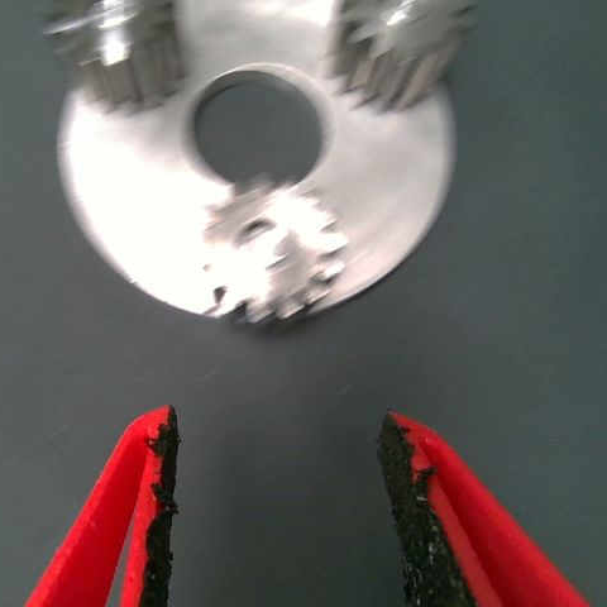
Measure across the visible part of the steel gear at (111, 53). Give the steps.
Actual size: about 4.3 cm
Endpoints: (60, 53), (180, 53)
Size in the image = 180 - 60 = 120 px
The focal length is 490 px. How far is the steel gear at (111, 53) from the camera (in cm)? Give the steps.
Distance = focal length * actual size / size in the image = 490 * 4.3 / 120 = 17.6 cm
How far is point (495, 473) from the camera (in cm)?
16.9
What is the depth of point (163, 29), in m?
0.17
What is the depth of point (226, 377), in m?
0.17
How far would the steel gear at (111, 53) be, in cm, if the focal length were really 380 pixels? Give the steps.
Distance = focal length * actual size / size in the image = 380 * 4.3 / 120 = 13.6 cm
